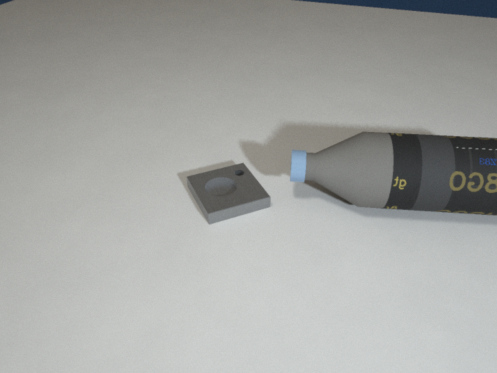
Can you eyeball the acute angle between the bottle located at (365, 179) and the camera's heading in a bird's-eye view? approximately 85°
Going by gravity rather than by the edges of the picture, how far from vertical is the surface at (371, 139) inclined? approximately 85°
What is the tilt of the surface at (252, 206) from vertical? approximately 1°
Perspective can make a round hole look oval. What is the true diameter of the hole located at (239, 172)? approximately 1.0 cm
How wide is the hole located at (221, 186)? approximately 3.1 cm
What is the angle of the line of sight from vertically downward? approximately 53°
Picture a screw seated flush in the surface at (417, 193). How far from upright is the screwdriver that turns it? approximately 87°
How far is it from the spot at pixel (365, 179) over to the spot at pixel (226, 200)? approximately 12.5 cm
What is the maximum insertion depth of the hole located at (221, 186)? approximately 0.5 cm
